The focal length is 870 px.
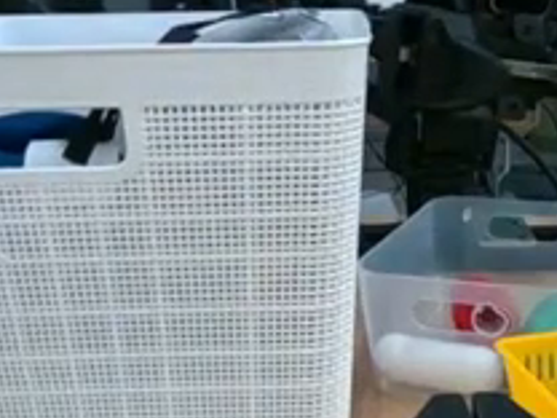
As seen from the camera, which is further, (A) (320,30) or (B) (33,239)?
(A) (320,30)

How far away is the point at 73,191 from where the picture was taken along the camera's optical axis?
400 millimetres

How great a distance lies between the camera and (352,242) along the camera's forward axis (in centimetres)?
41.2

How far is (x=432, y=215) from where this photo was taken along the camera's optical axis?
2.172 feet

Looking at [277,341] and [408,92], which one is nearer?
[277,341]

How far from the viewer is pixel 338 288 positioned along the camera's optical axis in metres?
0.414

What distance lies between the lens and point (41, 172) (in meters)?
0.398

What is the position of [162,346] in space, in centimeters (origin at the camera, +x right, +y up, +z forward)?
(-5.4, -6.6, 42.3)

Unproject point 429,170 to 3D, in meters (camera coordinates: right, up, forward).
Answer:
(0.124, 0.031, 0.708)

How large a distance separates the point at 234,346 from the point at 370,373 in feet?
0.548

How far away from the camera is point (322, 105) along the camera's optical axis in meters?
0.380

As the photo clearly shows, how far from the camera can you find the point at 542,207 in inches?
25.20

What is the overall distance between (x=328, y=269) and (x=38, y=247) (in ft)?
0.427

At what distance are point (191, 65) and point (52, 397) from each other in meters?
0.178

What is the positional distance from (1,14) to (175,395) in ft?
1.406

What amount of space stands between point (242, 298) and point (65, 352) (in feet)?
0.294

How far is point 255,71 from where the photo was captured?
1.239ft

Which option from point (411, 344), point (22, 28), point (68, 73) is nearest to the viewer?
point (68, 73)

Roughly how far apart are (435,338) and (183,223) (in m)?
0.188

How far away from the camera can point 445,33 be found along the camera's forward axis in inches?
21.54

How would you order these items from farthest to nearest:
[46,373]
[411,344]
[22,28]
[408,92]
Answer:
[22,28], [408,92], [411,344], [46,373]

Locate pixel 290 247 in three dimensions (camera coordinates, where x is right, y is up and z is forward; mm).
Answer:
(7, -18, 402)

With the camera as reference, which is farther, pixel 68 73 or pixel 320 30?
pixel 320 30
